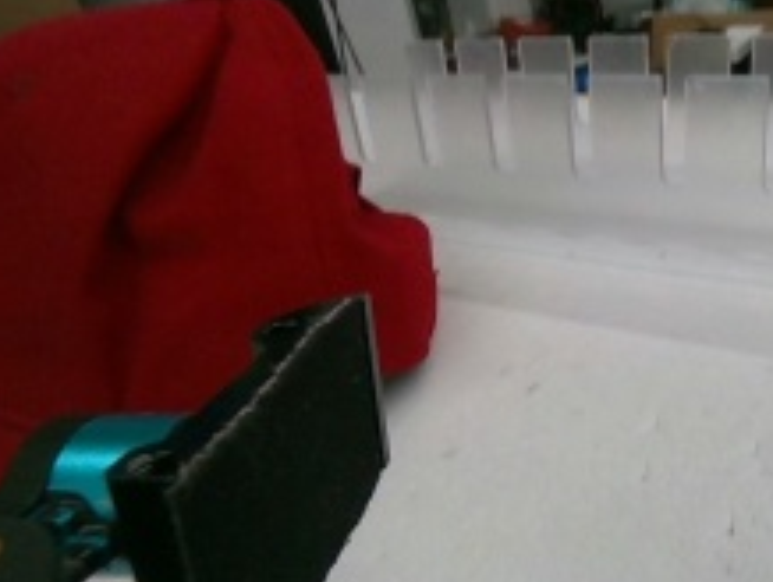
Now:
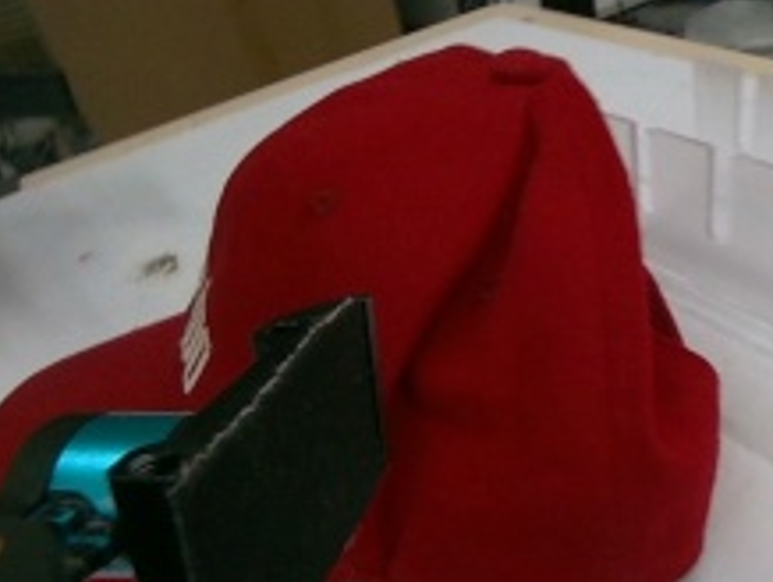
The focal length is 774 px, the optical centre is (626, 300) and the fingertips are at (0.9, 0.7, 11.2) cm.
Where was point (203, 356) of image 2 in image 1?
out of view
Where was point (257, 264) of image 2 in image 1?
out of view
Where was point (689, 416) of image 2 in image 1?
[395, 227]
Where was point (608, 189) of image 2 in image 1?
[299, 64]
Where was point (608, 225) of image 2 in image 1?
[300, 89]
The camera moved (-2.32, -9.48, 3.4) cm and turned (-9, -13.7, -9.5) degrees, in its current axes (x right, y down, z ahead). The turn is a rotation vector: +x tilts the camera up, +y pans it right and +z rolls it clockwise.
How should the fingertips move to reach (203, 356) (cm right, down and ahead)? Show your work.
In image 1: out of view, so can't triangulate
Depth ≈ 21.8 cm
Right of the camera = (x - centre x) · depth / focal length = (203 - 626) · 21.8 / 774 = -11.9 cm
Down from the camera = (y - centre y) · depth / focal length = (356 - 300) · 21.8 / 774 = 1.6 cm
From the fingertips = (right, down, depth) - fingertips = (-11.9, 1.6, 21.8) - (0.9, 0.7, 11.2) = (-12.8, 0.9, 10.6) cm
Would closing now pinch that exact spot? no
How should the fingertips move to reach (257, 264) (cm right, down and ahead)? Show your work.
In image 1: out of view, so can't triangulate
Depth ≈ 20.6 cm
Right of the camera = (x - centre x) · depth / focal length = (257 - 626) · 20.6 / 774 = -9.8 cm
Down from the camera = (y - centre y) · depth / focal length = (264 - 300) · 20.6 / 774 = -1.0 cm
From the fingertips = (right, down, depth) - fingertips = (-9.8, -1.0, 20.6) - (0.9, 0.7, 11.2) = (-10.7, -1.7, 9.4) cm
Would closing now pinch that exact spot? no
